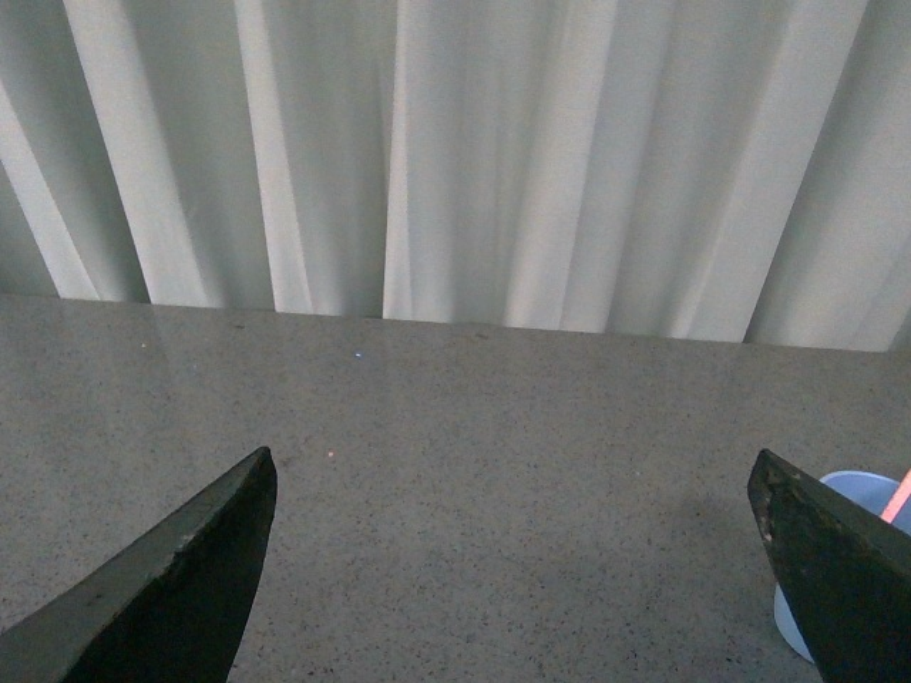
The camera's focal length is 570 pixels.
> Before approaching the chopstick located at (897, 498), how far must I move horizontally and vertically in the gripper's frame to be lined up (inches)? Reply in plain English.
To line the gripper up with the chopstick located at (897, 498) in its own frame, it should move 8.8 in right and 5.8 in down.
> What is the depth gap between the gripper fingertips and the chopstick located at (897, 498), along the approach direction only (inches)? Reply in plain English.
In the pointing direction, the distance still to close between the jaws and the chopstick located at (897, 498) is 5.5 in.
